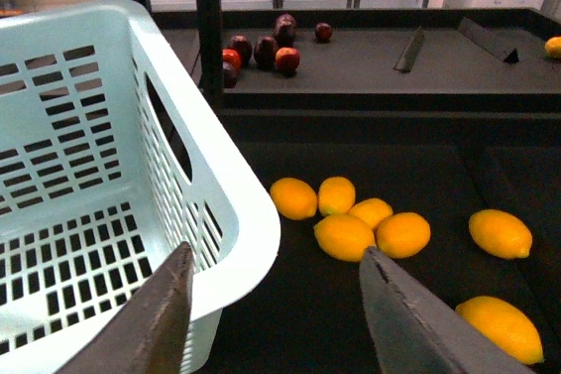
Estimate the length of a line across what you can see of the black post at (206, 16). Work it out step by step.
Real size ≈ 4.9 cm
Edges: (197, 17), (221, 16)
Size in pixels = √((221 − 197)² + (17 − 16)²) = 24 px
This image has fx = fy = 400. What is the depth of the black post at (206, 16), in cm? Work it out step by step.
Depth = focal length × real size ÷ size in pixels = 400 × 4.9 ÷ 24 = 81.7 cm
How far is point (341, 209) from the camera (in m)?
0.65
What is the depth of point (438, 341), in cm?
6.9
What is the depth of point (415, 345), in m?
0.07
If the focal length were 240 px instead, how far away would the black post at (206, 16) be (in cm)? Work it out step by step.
Depth = focal length × real size ÷ size in pixels = 240 × 4.9 ÷ 24 = 49.0 cm
